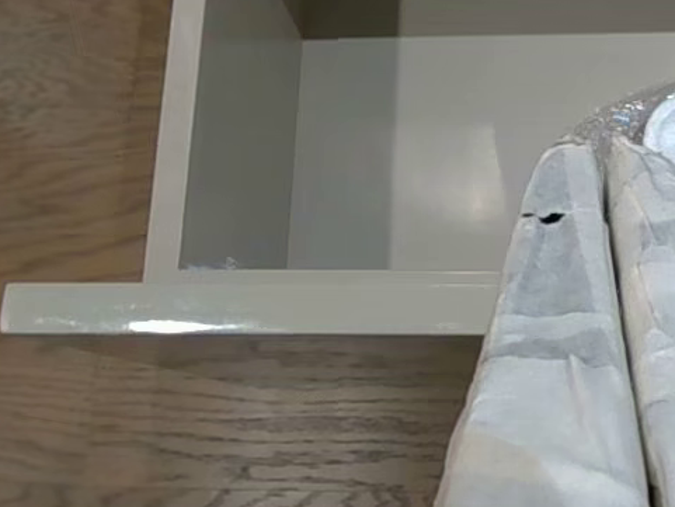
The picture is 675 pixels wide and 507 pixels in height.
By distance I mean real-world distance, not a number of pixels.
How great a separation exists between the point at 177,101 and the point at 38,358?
2.100ft

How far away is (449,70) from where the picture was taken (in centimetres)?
56.6

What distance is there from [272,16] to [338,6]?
2.99 inches

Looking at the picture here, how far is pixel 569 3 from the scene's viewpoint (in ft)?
1.822

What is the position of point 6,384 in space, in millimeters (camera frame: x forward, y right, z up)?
(1027, -328, -132)

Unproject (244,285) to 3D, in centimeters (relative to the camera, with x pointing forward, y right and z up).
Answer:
(33.4, -3.0, -1.1)

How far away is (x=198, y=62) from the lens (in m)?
0.431

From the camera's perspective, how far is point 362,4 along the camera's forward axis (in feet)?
1.930

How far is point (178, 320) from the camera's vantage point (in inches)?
13.56

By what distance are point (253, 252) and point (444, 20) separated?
193 mm

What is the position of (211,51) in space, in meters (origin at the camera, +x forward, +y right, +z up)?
(0.442, -0.056, 0.094)

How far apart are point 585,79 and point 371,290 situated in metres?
0.288

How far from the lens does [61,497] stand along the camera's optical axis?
3.235 feet

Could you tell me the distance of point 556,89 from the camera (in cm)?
54.7

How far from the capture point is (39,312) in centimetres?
36.4

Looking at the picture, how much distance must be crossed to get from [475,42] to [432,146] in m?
0.072

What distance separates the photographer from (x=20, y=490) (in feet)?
3.278

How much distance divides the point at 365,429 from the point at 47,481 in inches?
12.73
